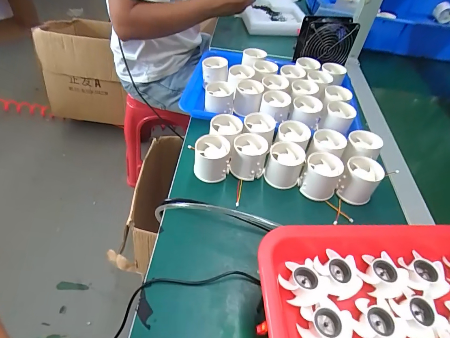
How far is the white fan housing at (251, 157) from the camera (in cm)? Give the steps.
Endpoints: (249, 133), (249, 181)
Actual size ≈ 7.5 cm
Size in the image = 181 - 133 = 48 px
Focal length ≈ 290 px
Distance from the camera = focal length × actual size / size in the image = 290 × 7.5 / 48 = 45.3 cm
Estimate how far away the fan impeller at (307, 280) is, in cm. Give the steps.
Endpoints: (278, 282), (329, 282)
Actual size ≈ 4.8 cm
Size in the image = 329 - 278 = 51 px
Distance from the camera = focal length × actual size / size in the image = 290 × 4.8 / 51 = 27.3 cm
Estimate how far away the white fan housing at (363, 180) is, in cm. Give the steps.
Endpoints: (370, 158), (348, 203)
Actual size ≈ 7.6 cm
Size in the image = √((370 - 348)² + (203 - 158)²) = 50 px
Distance from the camera = focal length × actual size / size in the image = 290 × 7.6 / 50 = 44.1 cm
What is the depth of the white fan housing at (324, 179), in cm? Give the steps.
Endpoints: (330, 153), (311, 200)
Actual size ≈ 7.6 cm
Size in the image = √((330 - 311)² + (200 - 153)²) = 51 px
Distance from the camera = focal length × actual size / size in the image = 290 × 7.6 / 51 = 43.2 cm
